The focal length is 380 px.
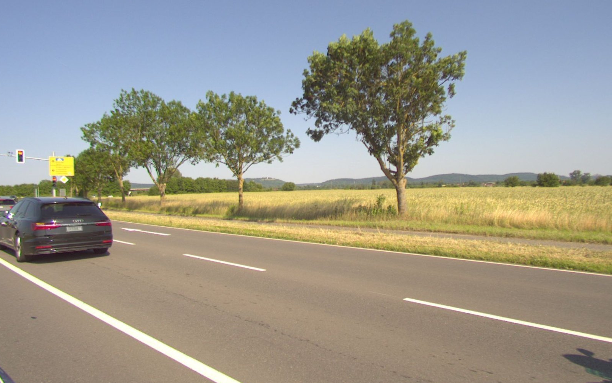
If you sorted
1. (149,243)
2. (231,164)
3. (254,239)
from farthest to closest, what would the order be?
(231,164)
(254,239)
(149,243)

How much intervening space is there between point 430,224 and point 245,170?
54.5 ft

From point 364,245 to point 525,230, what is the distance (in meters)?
7.92

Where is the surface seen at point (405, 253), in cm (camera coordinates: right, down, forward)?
(253, 153, 976)

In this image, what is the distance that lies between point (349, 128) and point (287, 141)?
8.63m

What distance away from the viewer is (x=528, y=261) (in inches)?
328

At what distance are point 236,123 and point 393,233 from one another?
19775 mm

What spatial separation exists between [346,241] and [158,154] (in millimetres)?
32253

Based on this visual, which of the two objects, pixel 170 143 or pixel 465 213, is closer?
pixel 465 213

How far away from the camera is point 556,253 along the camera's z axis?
9.48 m

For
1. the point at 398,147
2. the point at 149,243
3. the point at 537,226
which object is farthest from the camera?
the point at 398,147

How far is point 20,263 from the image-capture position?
827 cm

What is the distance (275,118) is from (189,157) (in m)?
16.9

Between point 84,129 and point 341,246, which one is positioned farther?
point 84,129

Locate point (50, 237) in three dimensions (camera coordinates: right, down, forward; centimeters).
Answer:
(-524, 91, 773)

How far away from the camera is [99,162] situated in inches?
2090

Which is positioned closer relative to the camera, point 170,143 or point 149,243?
point 149,243

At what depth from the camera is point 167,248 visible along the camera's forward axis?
10.6 metres

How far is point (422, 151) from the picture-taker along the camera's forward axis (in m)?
18.8

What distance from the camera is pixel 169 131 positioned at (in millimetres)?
35948

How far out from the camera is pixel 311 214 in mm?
24424

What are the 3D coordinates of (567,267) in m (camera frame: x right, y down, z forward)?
(5.26, 1.48, 7.74)

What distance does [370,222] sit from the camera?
20286 mm
